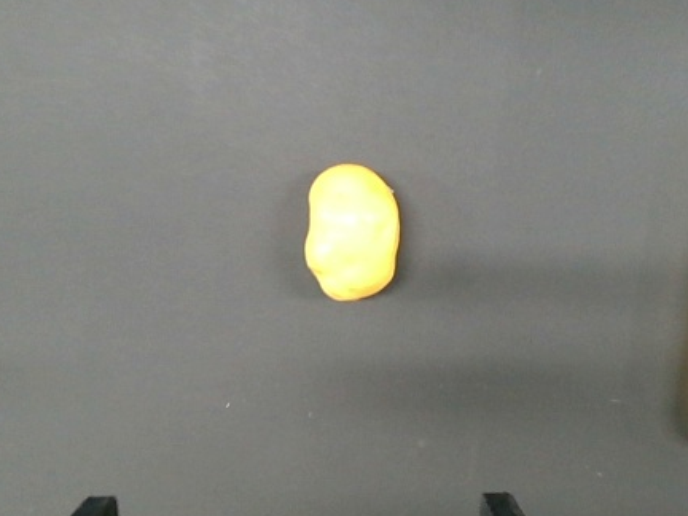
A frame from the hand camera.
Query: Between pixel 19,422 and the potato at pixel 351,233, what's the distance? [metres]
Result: around 0.331m
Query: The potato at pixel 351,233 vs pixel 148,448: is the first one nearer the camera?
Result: yes
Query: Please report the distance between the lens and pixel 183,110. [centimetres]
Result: around 44.9cm
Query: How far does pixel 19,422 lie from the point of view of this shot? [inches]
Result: around 20.0in
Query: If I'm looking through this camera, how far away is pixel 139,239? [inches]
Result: around 18.5in
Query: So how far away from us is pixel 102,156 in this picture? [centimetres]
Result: around 45.8cm
